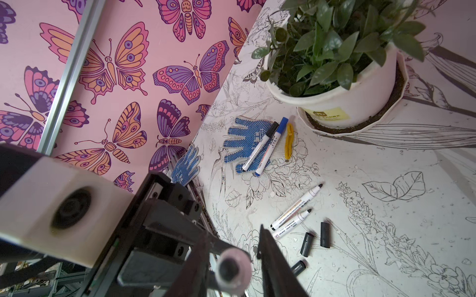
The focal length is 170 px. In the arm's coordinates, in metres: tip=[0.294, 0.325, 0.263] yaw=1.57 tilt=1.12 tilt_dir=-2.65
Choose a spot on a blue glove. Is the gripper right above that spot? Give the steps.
Blue glove: pixel (239, 136)
Spot straight below the gripper: (345, 232)
Offset right in the image ≈ -0.203 m
Offset up in the image ≈ 0.231 m
Image right, in the arm's axes = (cos(yaw), sin(yaw)) = (cos(1.57), sin(1.57)) = (0.001, 1.000)
Image up, in the arm's axes = (-sin(yaw), cos(yaw)) = (-1.000, 0.001)
Move = offset right × image right + offset up × image up = -0.203 × (0.001, 1.000) + 0.231 × (-1.000, 0.001) = (-0.231, -0.203) m
New position = tip + move = (0.294, 0.325) + (-0.231, -0.203) = (0.063, 0.122) m
Distance to move = √((-0.231)² + (-0.203)²) = 0.308 m
Lined up (within 0.02 m)? 0.308 ≥ 0.02, so no
